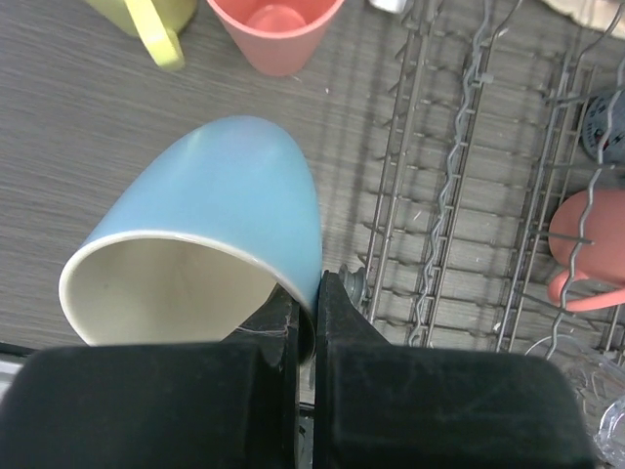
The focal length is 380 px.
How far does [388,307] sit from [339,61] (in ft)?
0.74

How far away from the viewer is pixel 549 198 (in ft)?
1.17

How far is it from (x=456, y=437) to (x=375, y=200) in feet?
1.06

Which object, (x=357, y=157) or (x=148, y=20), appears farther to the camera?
(x=357, y=157)

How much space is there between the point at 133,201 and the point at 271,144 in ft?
0.19

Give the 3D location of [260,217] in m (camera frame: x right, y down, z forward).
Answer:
(-0.015, -0.005, 0.107)

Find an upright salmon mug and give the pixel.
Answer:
(274, 29)

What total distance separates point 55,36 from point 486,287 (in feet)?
1.44

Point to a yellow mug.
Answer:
[147, 11]

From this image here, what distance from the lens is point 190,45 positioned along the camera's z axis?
0.32m

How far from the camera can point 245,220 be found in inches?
4.07

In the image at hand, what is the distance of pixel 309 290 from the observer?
0.11 meters

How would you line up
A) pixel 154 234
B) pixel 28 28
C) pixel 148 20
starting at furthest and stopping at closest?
pixel 28 28 → pixel 148 20 → pixel 154 234

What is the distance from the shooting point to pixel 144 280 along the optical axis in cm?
14.7

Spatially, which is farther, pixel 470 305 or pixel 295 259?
pixel 470 305

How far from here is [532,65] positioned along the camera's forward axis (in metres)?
0.34

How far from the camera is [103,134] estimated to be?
32.3 centimetres

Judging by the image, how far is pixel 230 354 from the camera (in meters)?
0.04

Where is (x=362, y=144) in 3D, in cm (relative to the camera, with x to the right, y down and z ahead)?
(4.5, -8.1, 33.9)
